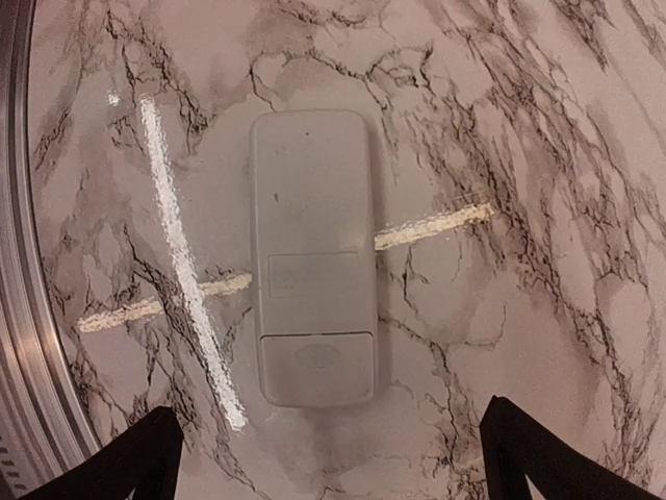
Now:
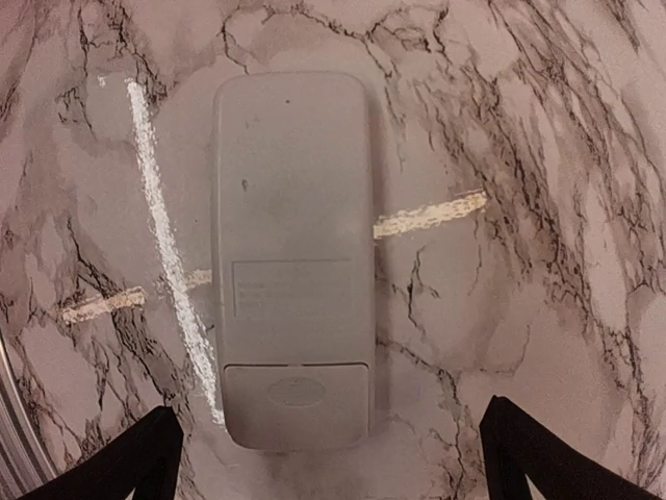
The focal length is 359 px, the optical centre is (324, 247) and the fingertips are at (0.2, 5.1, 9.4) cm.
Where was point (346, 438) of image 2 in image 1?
[356, 394]
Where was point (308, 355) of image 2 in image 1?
[326, 326]
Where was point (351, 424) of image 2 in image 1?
[360, 382]
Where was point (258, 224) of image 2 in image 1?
[287, 227]
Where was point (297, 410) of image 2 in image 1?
[318, 371]
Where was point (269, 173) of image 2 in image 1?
[294, 189]
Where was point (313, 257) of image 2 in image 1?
[329, 251]
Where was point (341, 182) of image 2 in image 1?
[349, 195]
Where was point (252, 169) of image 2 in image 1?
[281, 185]
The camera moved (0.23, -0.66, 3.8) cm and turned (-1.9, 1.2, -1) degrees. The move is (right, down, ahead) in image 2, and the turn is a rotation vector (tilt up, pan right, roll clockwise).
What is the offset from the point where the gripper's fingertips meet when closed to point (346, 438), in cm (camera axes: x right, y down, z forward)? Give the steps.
Match in image 1: (356, 394)
Lens distortion: too large to triangulate
Depth by eye ≈ 11.4 cm
Right of the camera ≈ 0.7 cm
Down from the camera ≈ 6.7 cm
Offset = (right, down, depth) - fingertips = (0.7, 6.7, 11.4) - (0.2, 5.1, 9.4) = (0.5, 1.6, 2.0) cm
If I closed now, would that point be between the fingertips? no
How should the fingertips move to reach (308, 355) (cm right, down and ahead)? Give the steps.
Match in image 1: (326, 326)
Lens distortion: small
Corrected for the turn = (326, 326) rotated by (1.9, -1.2, 1) degrees = (317, 314)
Parallax in y = 314 - 355 = -41 px
Pixels from centre = 314 - 247 = 67 px
Depth = (focal length * move down - pixels from centre * move ahead) / parallax = (359 * (-0.66) - 67 * 3.8) / (-41) = (-236.94 - 254.6) / (-41) = -491.54 / (-41) = 12.0 cm
Right of the camera = (x - centre x) * depth / focal length = (308 - 324) * 12.0 / 359 = -0.5 cm
Down from the camera = (y - centre y) * depth / focal length = (355 - 247) * 12.0 / 359 = 3.6 cm
Offset = (right, down, depth) - fingertips = (-0.5, 3.6, 12.0) - (0.2, 5.1, 9.4) = (-0.7, -1.5, 2.6) cm
If I closed now, would that point be between the fingertips? no
